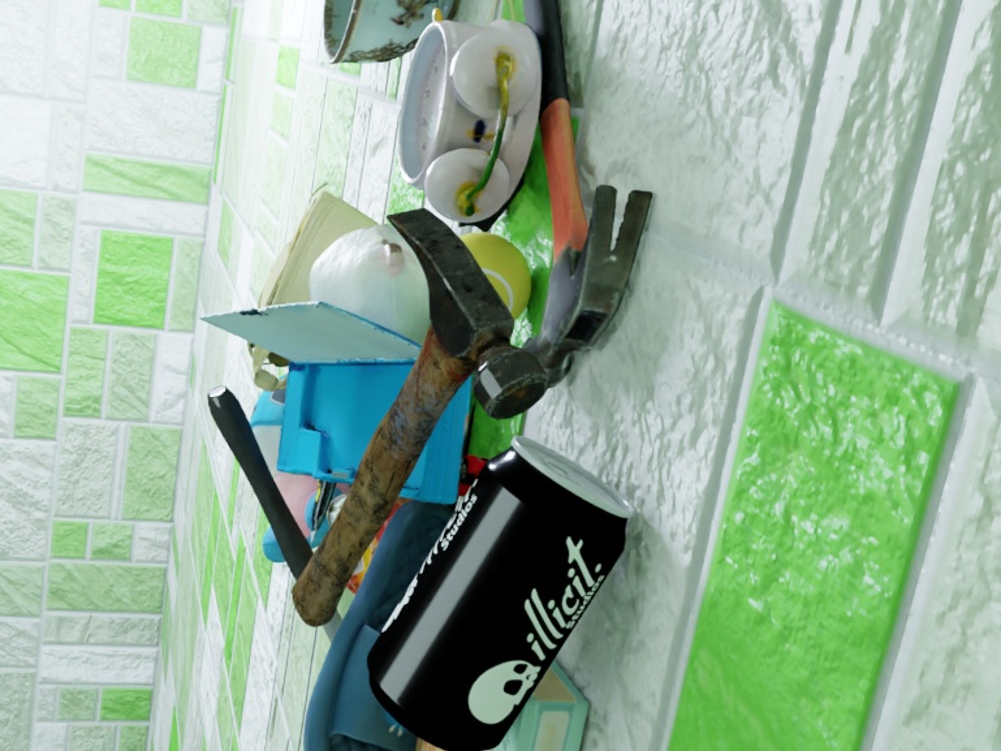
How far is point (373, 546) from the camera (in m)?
0.915
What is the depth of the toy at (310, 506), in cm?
119.1
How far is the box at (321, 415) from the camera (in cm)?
81.5
